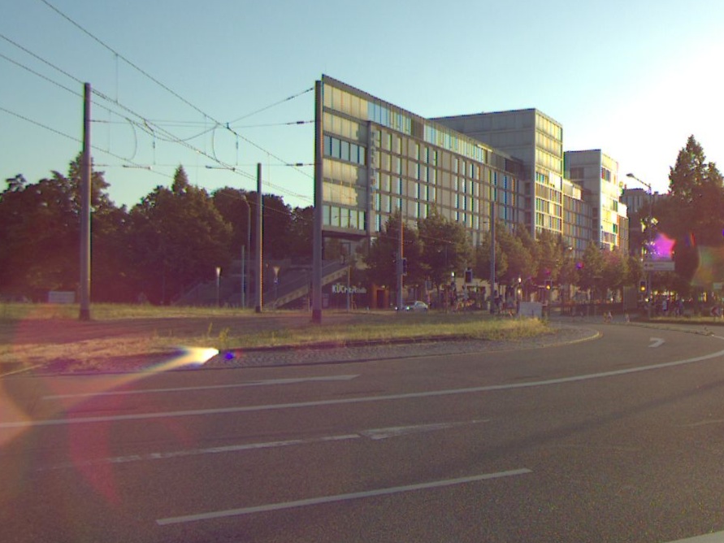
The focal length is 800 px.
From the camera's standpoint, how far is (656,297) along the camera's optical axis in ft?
211

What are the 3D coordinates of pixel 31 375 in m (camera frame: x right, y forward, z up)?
(-4.59, 12.02, -1.42)

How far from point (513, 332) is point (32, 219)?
5873cm

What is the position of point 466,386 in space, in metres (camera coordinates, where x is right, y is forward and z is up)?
(1.45, 10.90, -1.52)

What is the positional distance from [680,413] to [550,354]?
6751 mm

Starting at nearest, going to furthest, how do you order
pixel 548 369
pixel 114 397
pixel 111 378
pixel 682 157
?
pixel 114 397, pixel 111 378, pixel 548 369, pixel 682 157

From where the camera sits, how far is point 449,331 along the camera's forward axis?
67.5ft

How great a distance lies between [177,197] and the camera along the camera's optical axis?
7408 centimetres

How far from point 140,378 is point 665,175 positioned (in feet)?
212

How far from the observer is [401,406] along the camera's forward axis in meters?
9.28

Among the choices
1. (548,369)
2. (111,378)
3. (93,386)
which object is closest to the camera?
(93,386)

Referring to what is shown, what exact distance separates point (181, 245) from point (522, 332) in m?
55.6

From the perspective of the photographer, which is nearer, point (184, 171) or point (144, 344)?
point (144, 344)

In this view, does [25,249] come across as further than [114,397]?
Yes

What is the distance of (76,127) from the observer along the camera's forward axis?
32.0m

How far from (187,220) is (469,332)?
56.7 metres

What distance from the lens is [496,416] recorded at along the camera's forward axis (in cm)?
849

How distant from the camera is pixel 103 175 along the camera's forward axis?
75.1 metres

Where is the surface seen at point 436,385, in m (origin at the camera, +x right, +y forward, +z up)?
(1.06, 11.07, -1.52)

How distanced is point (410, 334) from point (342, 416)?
10.9 m

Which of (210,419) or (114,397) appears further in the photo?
(114,397)

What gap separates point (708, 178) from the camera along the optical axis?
63.6 m

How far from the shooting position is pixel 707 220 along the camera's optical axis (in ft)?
208
